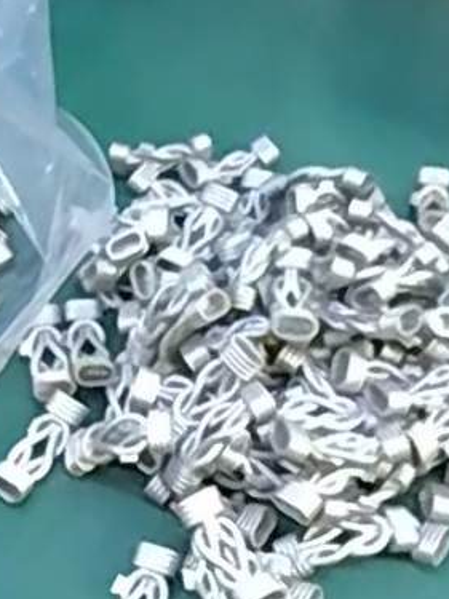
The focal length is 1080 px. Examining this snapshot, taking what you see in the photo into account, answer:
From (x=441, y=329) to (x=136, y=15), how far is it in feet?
0.873

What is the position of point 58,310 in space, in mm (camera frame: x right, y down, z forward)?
(-64, 4, 416)

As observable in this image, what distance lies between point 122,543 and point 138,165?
179 millimetres

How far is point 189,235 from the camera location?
425mm

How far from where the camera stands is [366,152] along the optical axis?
0.507 m

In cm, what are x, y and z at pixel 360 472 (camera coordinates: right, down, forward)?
(4.4, 5.6, 35.6)

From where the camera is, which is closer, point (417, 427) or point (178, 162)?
point (417, 427)

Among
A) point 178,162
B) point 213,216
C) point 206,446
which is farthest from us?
point 178,162

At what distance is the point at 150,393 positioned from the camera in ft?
1.237

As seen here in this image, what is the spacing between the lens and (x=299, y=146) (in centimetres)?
51.0

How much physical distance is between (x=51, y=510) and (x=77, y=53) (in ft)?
0.815

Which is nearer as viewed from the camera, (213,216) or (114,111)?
(213,216)

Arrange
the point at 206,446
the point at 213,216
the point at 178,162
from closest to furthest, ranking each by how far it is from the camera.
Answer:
1. the point at 206,446
2. the point at 213,216
3. the point at 178,162

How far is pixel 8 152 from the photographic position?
44.8 cm

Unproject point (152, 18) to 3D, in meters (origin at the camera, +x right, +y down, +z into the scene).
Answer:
(-0.037, -0.144, 0.561)

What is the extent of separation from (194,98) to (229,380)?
20.0 cm

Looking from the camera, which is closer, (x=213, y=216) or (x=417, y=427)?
(x=417, y=427)

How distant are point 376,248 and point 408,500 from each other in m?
0.090

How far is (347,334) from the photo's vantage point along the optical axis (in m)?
0.387

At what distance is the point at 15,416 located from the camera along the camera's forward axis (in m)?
0.389

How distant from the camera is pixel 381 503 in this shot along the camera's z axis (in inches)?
14.25

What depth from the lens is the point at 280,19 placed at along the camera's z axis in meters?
0.572

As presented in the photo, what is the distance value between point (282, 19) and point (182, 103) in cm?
8.7
